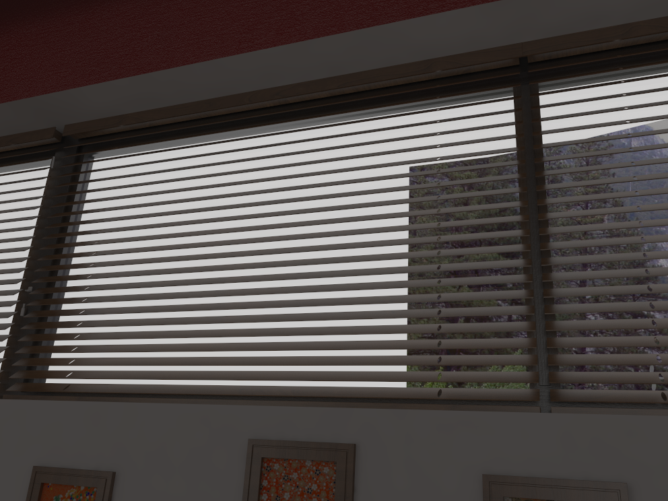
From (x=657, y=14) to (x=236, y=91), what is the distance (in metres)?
1.08

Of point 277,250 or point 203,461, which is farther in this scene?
point 277,250

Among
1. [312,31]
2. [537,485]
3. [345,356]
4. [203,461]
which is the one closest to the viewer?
[537,485]

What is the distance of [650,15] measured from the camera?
1.35 meters

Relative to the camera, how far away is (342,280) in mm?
1500

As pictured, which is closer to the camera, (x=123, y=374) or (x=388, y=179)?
(x=388, y=179)

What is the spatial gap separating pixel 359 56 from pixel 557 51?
48 cm

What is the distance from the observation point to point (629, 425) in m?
0.88

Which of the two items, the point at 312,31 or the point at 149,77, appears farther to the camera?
the point at 149,77

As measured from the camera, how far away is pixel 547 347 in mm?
1209

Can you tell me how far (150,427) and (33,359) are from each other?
734 millimetres

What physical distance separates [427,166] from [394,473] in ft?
2.66

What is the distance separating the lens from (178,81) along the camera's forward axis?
168 cm

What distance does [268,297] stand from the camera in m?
1.56

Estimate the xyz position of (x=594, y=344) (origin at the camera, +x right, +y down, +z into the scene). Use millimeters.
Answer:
(516, 186, 1186)

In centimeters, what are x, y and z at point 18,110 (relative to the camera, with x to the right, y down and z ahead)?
(-100, -44, 188)

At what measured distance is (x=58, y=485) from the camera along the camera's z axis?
3.88ft

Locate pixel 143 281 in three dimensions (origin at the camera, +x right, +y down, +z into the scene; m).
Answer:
(-0.55, 0.09, 1.72)

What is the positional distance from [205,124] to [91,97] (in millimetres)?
364

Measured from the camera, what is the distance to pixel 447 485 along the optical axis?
3.08 feet

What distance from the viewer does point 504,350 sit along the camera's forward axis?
131 centimetres

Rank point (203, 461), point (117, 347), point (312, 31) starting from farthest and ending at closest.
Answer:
point (117, 347)
point (312, 31)
point (203, 461)

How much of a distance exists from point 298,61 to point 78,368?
3.45 ft
